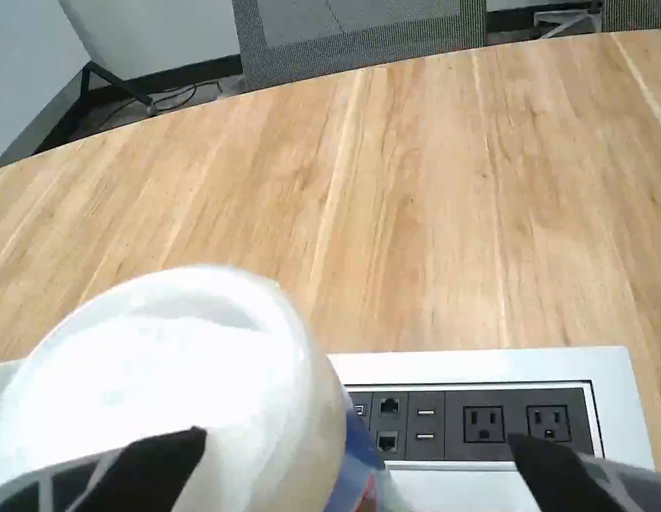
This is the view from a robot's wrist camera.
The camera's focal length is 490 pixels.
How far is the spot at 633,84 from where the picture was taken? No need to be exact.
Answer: About 0.54 m
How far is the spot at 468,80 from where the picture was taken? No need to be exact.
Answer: About 0.63 m
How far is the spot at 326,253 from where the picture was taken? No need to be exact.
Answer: About 0.47 m
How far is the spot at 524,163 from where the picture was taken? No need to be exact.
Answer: About 0.49 m
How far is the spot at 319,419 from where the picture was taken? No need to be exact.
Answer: About 0.13 m
